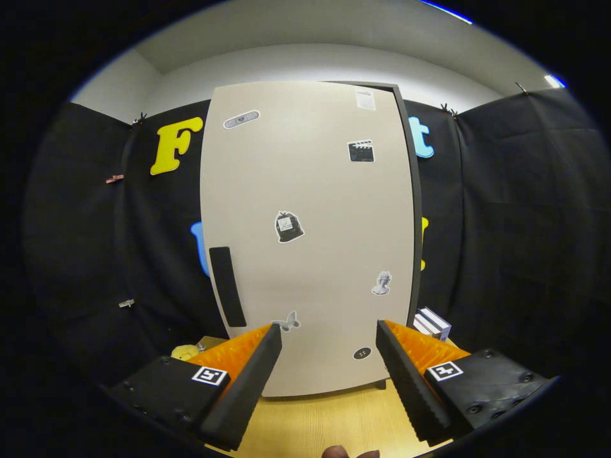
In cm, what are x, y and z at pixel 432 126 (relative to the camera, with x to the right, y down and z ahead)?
(64.6, -63.3, 82.2)

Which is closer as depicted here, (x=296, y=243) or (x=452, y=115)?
(x=296, y=243)

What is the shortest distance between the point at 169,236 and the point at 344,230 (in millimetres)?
819

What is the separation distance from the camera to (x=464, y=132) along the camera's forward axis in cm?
77.9

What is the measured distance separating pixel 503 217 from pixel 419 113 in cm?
74.4

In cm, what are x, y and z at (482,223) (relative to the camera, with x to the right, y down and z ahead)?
(86.5, -4.3, 75.5)

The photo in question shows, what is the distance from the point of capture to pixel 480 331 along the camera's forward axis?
671 millimetres

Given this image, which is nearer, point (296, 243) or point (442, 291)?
point (296, 243)

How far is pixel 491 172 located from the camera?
668 mm

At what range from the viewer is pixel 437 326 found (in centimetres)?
43.3

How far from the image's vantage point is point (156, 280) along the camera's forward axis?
2.472 feet

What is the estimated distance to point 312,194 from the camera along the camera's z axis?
279 mm

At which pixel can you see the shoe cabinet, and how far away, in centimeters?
[309, 236], 28.1 centimeters

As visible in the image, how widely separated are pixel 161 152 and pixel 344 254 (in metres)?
1.03

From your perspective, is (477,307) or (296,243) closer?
(296,243)

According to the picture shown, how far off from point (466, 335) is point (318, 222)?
47.62 inches

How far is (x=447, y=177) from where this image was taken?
2.757ft

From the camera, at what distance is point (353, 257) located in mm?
293
